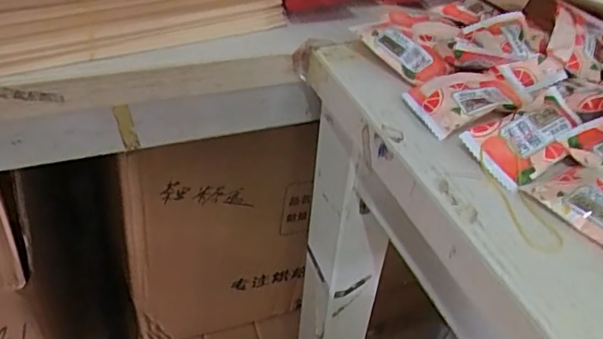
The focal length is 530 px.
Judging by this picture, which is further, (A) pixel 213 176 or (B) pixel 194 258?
(B) pixel 194 258

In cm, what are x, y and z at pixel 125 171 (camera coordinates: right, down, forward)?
(-16.2, 0.2, 48.9)

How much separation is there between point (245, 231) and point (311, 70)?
11.55 inches

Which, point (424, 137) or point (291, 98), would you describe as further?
point (291, 98)

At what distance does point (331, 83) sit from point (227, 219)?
286 millimetres

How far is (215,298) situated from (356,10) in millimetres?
397

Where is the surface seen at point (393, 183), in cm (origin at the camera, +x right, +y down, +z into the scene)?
(4.9, 0.7, 28.2)

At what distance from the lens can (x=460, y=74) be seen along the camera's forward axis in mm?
305

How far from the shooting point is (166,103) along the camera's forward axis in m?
0.344

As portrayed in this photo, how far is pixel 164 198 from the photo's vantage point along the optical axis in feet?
1.711

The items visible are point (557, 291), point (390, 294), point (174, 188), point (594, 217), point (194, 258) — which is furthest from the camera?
point (390, 294)

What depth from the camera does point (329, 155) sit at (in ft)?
1.246

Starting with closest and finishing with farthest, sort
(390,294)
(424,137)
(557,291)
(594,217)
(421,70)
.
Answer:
(557,291), (594,217), (424,137), (421,70), (390,294)

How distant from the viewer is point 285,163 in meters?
0.531

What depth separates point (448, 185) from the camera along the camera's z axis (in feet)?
0.855

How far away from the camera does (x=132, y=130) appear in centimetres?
36.1

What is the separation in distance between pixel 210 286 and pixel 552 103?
17.89 inches

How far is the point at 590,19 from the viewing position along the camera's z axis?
1.176ft

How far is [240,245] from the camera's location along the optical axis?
24.07 inches

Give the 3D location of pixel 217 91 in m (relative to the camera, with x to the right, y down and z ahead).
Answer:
(-0.056, -0.052, 0.351)

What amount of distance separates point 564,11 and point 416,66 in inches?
4.62

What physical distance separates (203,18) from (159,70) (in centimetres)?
5.1

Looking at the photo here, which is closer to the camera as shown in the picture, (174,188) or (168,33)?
(168,33)
